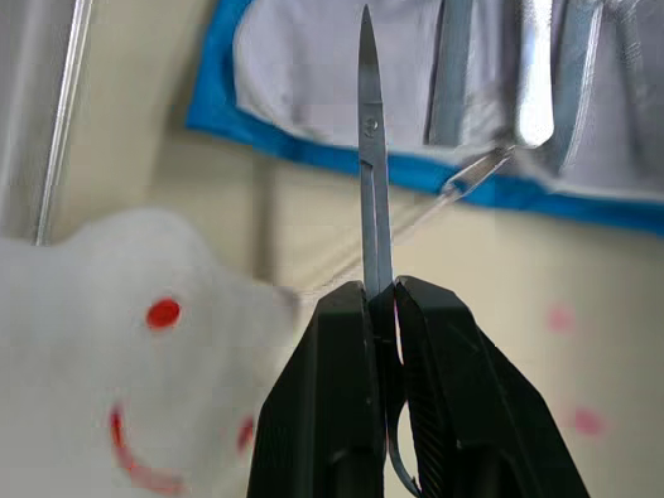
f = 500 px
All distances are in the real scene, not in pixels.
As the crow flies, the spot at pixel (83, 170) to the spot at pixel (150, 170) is 2.0 centimetres.
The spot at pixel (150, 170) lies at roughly 15.0 centimetres from the camera.
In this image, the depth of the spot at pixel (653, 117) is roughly 15.6 centimetres.
